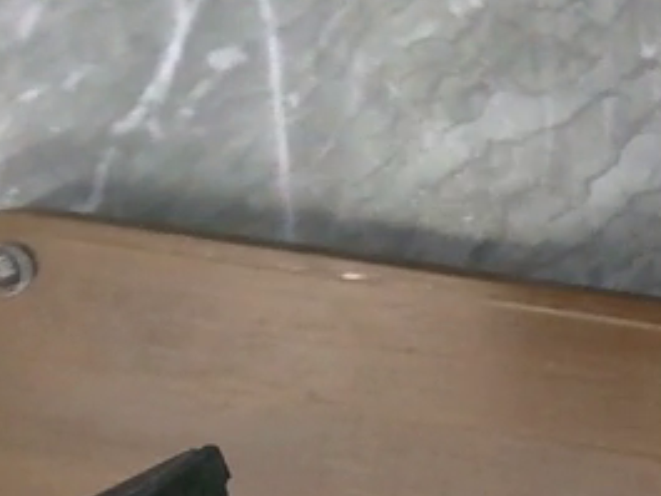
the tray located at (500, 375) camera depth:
0.23 meters
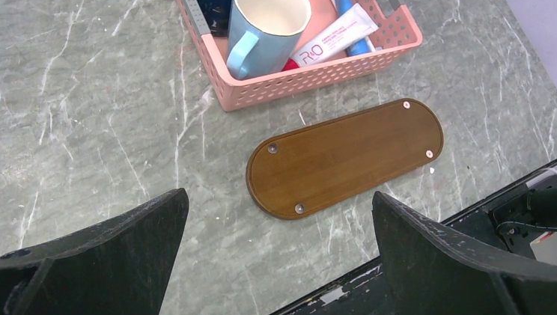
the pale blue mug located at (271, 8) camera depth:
0.35 meters
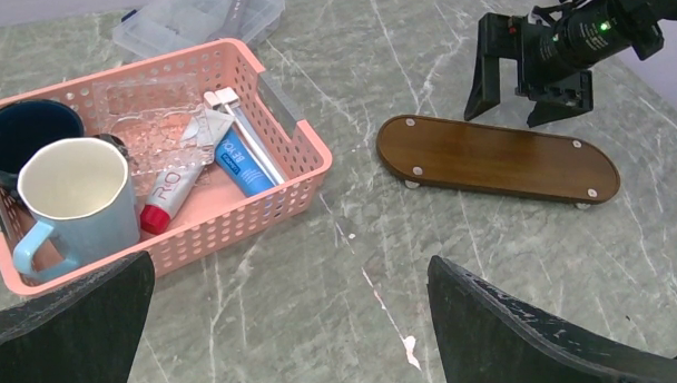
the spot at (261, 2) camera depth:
0.67 meters
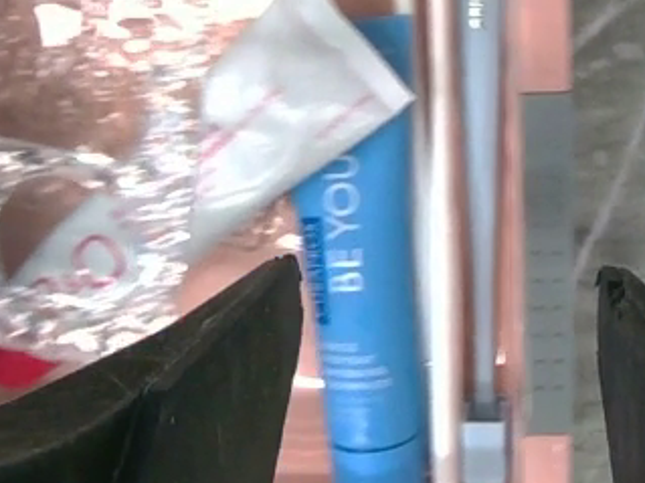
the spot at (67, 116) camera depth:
0.30 meters
